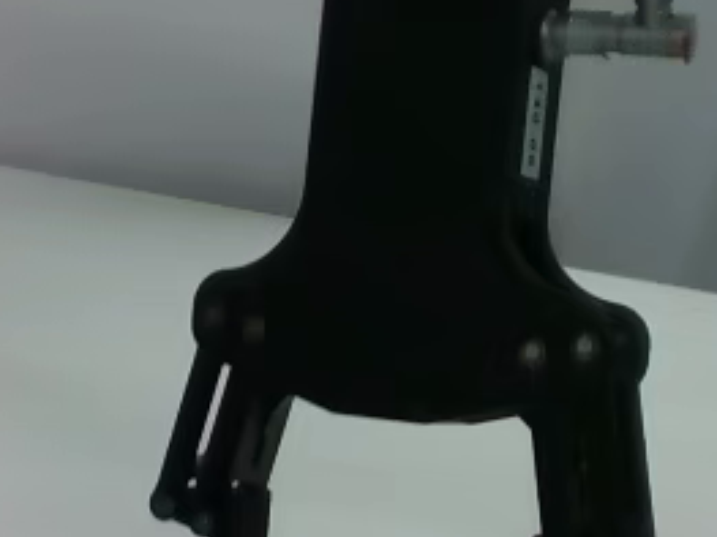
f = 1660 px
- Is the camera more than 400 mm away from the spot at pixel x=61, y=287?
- yes
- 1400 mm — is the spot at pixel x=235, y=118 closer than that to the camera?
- yes
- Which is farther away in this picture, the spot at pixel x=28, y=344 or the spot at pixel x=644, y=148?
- the spot at pixel x=644, y=148
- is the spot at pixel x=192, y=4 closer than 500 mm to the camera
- no
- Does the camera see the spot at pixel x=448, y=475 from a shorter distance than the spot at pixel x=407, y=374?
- no
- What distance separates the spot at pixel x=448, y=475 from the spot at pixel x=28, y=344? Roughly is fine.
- 163 mm
